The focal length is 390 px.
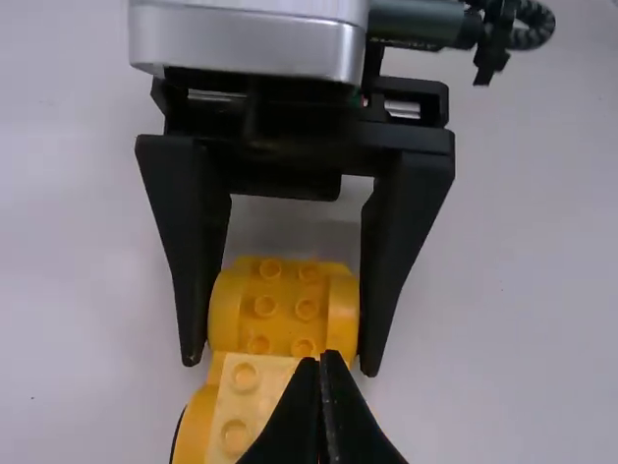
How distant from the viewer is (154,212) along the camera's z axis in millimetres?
127

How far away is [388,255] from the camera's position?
12.9 cm

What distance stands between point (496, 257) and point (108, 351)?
18.5 centimetres

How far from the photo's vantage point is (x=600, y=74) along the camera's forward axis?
0.947 feet

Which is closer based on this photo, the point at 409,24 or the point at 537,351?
the point at 409,24

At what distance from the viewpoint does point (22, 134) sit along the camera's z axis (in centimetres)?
23.7

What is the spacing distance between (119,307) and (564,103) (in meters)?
0.308

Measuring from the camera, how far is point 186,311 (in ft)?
0.445

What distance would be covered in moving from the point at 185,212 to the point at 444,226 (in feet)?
0.442

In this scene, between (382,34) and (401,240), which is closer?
(382,34)

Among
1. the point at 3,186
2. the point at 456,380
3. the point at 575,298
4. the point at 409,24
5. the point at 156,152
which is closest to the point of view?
the point at 409,24

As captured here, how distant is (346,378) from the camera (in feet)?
0.250

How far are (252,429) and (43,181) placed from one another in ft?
0.615

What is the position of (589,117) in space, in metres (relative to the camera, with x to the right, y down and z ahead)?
(0.193, -0.079, 0.258)

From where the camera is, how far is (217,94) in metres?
0.132

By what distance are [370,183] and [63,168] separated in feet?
0.576

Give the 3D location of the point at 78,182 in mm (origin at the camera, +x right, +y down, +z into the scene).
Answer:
(-128, -28, 215)

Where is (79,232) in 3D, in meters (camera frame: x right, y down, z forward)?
(-0.116, 0.000, 0.195)

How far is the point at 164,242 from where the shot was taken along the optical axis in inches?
5.11

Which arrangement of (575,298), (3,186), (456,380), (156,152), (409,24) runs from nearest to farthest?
(409,24)
(156,152)
(456,380)
(575,298)
(3,186)

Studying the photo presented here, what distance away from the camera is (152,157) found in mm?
123

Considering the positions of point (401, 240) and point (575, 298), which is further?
point (575, 298)

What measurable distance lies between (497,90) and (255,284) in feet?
0.776
